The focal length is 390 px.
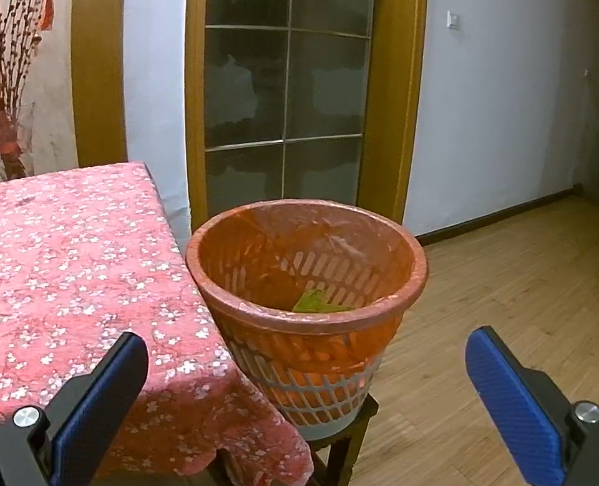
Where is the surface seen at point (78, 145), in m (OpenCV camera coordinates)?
(-0.674, -0.289, 1.011)

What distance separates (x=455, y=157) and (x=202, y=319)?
1939 mm

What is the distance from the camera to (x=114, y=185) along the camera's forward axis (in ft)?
1.92

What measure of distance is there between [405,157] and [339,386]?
58.34 inches

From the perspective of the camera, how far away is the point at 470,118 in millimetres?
1878

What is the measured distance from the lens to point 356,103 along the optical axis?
5.941ft

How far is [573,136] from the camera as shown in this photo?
270.0 centimetres

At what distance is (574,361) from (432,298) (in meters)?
0.73

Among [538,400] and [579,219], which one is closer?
[538,400]

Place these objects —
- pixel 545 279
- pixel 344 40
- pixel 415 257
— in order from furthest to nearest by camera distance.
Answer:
pixel 545 279, pixel 344 40, pixel 415 257

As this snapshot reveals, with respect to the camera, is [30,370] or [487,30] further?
[487,30]

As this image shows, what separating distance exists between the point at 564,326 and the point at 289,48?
1773 mm

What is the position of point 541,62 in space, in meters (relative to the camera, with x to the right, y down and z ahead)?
(1.669, -1.225, 2.054)

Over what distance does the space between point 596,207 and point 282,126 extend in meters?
3.27

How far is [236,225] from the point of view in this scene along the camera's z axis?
535mm

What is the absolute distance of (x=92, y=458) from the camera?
7.1 cm

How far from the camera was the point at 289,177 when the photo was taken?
1815mm

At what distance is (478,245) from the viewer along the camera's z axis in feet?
6.99

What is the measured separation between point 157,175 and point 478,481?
4.487 feet

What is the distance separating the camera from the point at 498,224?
95.54 inches

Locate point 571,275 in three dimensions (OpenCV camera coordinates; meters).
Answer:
(1.590, 0.208, 1.846)

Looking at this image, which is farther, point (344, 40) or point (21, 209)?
point (344, 40)

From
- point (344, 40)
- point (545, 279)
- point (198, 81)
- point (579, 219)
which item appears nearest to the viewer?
point (198, 81)
